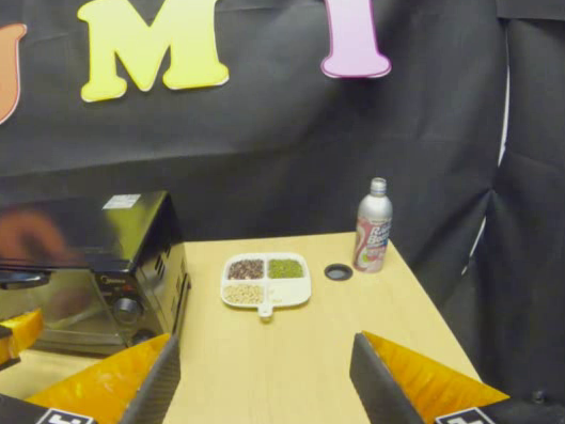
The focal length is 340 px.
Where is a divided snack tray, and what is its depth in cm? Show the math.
Position in the image: (282, 291)
Opposite edges: (220, 285), (311, 285)
Span in pixels = 311 - 220 = 91 px
Physical span: about 16.2 cm
Depth = focal length * physical span / span in pixels = 340 * 16.2 / 91 = 60.5 cm
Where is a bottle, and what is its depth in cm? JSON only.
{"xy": [377, 210], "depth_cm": 57.2}
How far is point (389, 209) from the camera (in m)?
0.577
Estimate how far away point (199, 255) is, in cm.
72.1
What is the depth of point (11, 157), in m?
0.692
